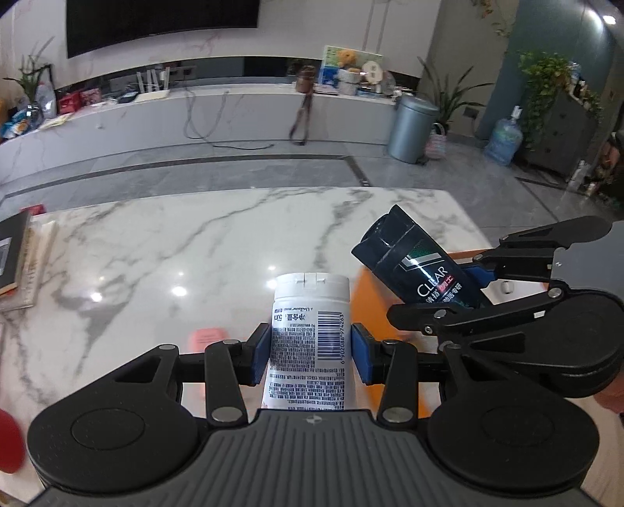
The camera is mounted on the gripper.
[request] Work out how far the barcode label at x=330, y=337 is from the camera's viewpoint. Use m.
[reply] Around 0.139 m.
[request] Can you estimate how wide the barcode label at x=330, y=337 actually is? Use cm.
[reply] Around 1.3 cm.
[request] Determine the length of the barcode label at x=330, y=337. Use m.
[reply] Around 0.024 m.
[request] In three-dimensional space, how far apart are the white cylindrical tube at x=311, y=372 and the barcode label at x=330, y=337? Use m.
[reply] Around 0.020 m.
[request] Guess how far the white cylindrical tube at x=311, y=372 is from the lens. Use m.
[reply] Around 0.133 m.
